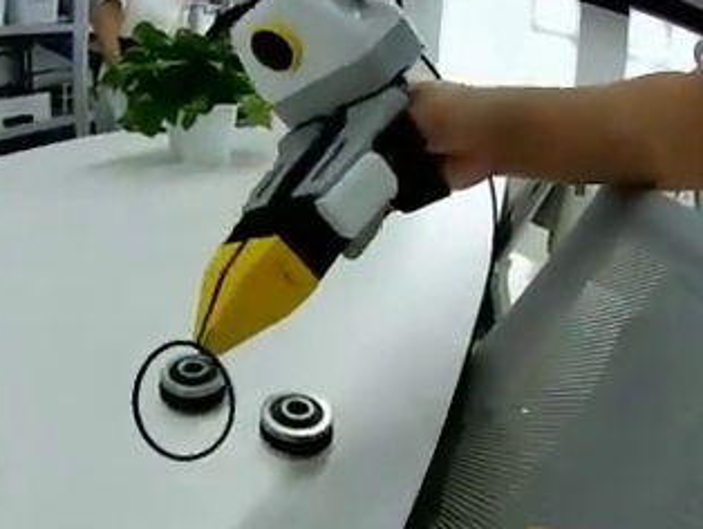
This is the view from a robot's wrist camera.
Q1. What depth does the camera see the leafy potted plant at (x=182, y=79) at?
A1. 82.5 cm

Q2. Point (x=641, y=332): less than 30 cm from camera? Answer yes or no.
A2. yes

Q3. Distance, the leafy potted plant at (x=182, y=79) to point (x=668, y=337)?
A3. 87.8 cm

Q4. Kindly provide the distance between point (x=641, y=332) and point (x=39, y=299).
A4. 46.4 cm

